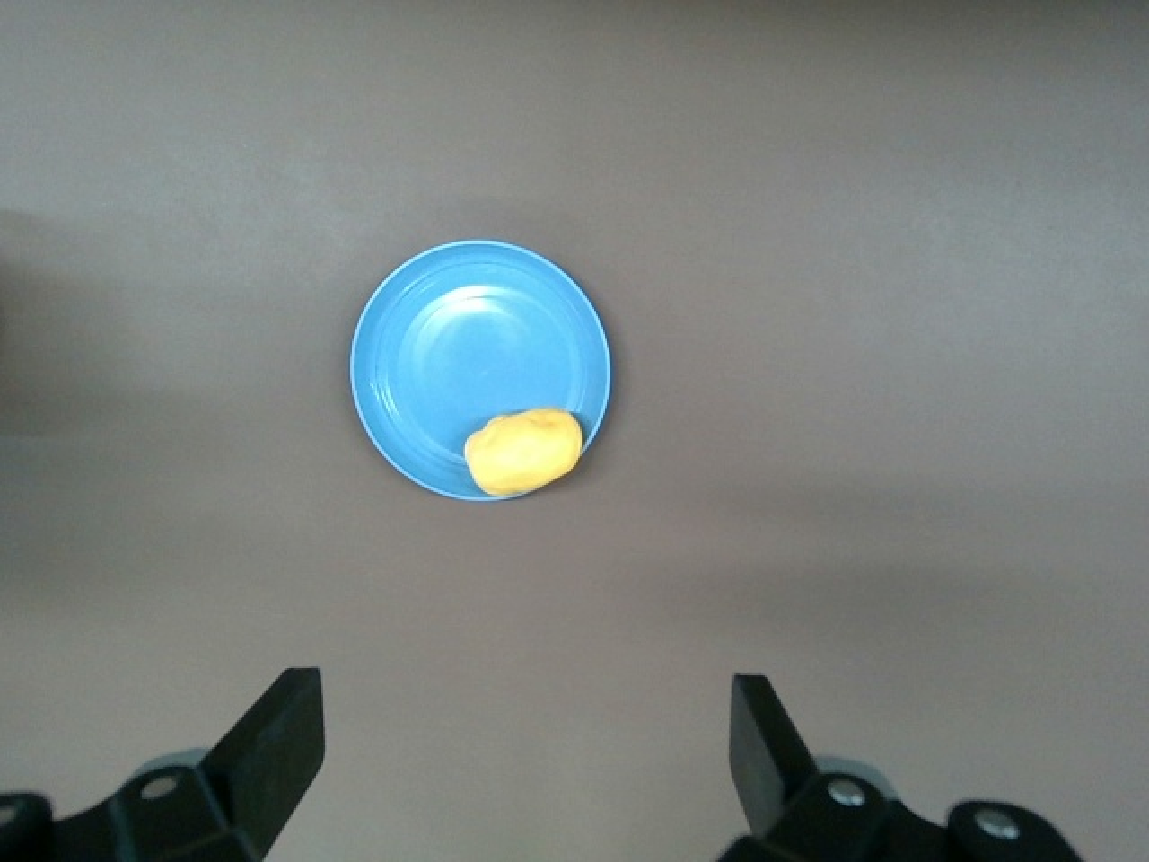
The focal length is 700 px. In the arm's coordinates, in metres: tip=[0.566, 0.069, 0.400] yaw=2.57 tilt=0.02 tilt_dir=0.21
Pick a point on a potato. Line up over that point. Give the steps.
Potato: at (521, 449)
Where the gripper would land: (566, 451)
Offset right in the picture ≈ -0.033 m
Offset up in the picture ≈ 0.003 m
Picture right, in the arm's axes = (cos(yaw), sin(yaw)) = (cos(2.57), sin(2.57)) = (-0.841, 0.541)
Picture up, in the arm's axes = (-sin(yaw), cos(yaw)) = (-0.541, -0.841)
Move = offset right × picture right + offset up × picture up = -0.033 × (-0.841, 0.541) + 0.003 × (-0.541, -0.841) = (0.026, -0.020) m
Goal = tip + move = (0.566, 0.069) + (0.026, -0.020) = (0.592, 0.049) m
Distance to move = √(0.026² + (-0.020)²) = 0.033 m
Lined up to begin with (within 0.02 m)? 0.033 ≥ 0.02, so no
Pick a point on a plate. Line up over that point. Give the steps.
Plate: at (476, 331)
Where the gripper would land: (566, 451)
Offset right in the picture ≈ -0.071 m
Offset up in the picture ≈ 0.090 m
Picture right, in the arm's axes = (cos(yaw), sin(yaw)) = (cos(2.57), sin(2.57)) = (-0.841, 0.541)
Picture up, in the arm's axes = (-sin(yaw), cos(yaw)) = (-0.541, -0.841)
Move = offset right × picture right + offset up × picture up = -0.071 × (-0.841, 0.541) + 0.090 × (-0.541, -0.841) = (0.011, -0.114) m
Goal = tip + move = (0.566, 0.069) + (0.011, -0.114) = (0.577, -0.045) m
Distance to move = √(0.011² + (-0.114)²) = 0.115 m
Lined up to begin with (within 0.02 m)? 0.115 ≥ 0.02, so no
